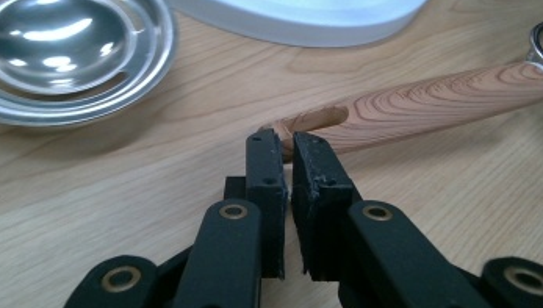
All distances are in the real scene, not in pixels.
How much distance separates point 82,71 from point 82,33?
1.4cm

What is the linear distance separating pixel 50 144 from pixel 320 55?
10.9 cm

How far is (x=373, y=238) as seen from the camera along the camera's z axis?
0.064 metres

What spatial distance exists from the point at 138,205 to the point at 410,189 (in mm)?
96

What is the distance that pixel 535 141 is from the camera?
16.7 cm

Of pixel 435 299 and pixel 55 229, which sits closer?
pixel 435 299

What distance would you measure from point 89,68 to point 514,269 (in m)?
0.114

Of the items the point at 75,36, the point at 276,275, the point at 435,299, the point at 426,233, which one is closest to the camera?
the point at 435,299

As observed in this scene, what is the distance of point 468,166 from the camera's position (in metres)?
0.145

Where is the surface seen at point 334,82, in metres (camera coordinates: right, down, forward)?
(0.026, -0.030, 0.145)

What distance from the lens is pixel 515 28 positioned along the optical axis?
21.5 centimetres

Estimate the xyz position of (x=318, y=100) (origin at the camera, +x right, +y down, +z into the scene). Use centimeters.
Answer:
(1.8, -2.1, 13.7)

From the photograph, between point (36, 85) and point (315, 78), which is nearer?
point (36, 85)

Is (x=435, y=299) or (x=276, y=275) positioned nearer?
(x=435, y=299)

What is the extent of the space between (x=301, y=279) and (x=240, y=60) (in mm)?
84

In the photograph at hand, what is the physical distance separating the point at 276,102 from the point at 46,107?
0.248ft

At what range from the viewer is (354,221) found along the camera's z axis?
0.069 metres

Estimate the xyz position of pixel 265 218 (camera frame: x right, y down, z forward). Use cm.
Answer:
(-0.1, 1.4, 7.4)

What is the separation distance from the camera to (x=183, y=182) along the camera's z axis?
103mm

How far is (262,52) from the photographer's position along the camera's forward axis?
5.50 inches

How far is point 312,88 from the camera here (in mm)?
139

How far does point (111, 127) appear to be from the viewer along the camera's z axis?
104mm

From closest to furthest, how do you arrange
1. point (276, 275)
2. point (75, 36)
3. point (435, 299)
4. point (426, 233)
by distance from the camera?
point (435, 299), point (276, 275), point (75, 36), point (426, 233)
